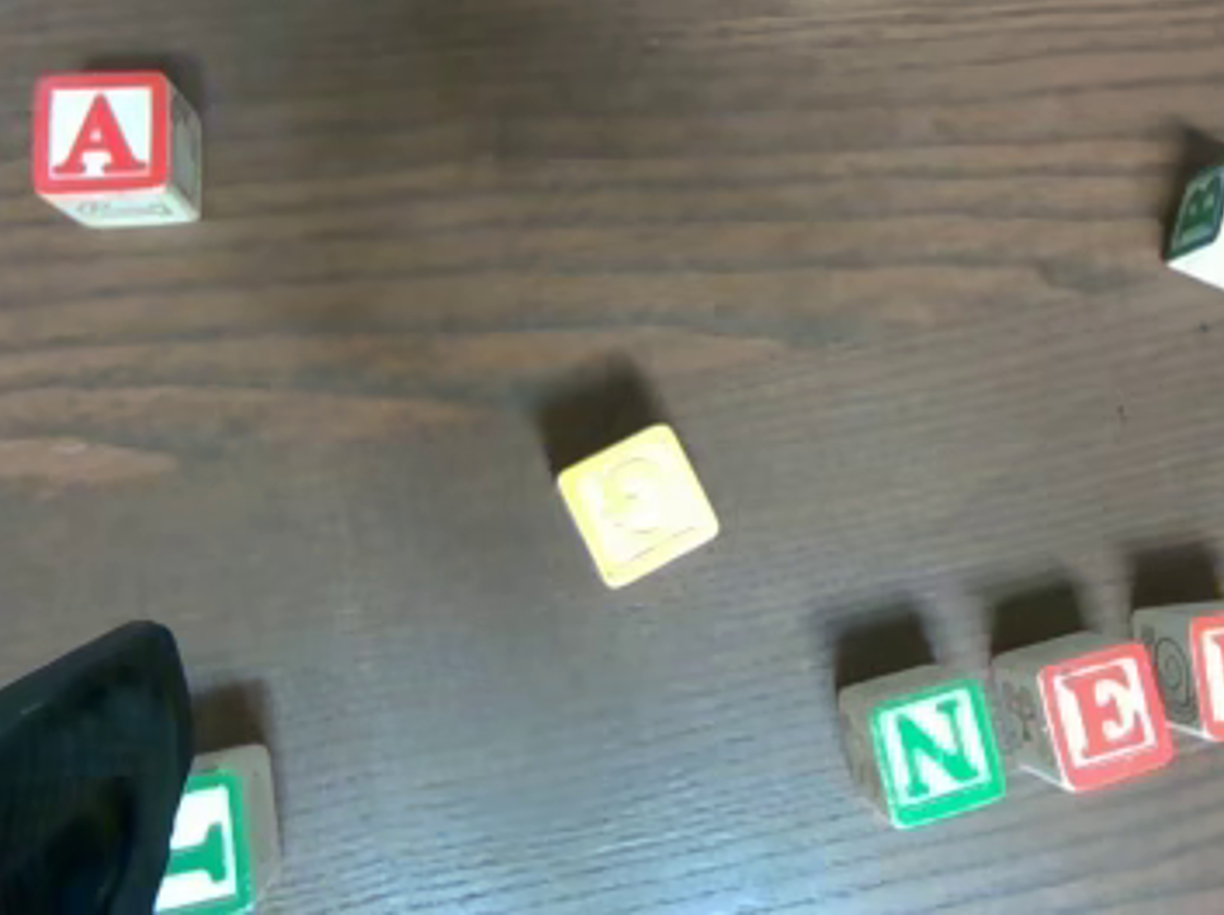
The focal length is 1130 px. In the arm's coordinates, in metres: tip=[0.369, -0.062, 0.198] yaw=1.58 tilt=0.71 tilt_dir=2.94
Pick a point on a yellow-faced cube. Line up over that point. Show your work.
Yellow-faced cube: at (639, 511)
Where the gripper would land: (574, 606)
Gap right in the picture: about 0.013 m
Gap up in the picture: about 0.023 m
Picture right, in the arm's axes = (cos(yaw), sin(yaw)) = (cos(1.58), sin(1.58)) = (-0.009, 1.000)
Picture up, in the arm's axes = (-sin(yaw), cos(yaw)) = (-1.000, -0.009)
Move = gap right * picture right + gap up * picture up = 0.013 * (-0.009, 1.000) + 0.023 * (-1.000, -0.009) = (-0.023, 0.013) m
Target = tip + move = (0.369, -0.062) + (-0.023, 0.013) = (0.346, -0.049) m
Distance to move = sqrt((-0.023)^2 + 0.013^2) = 0.026 m
Lined up before the move (within 0.02 m)? 0.026 >= 0.02, so no
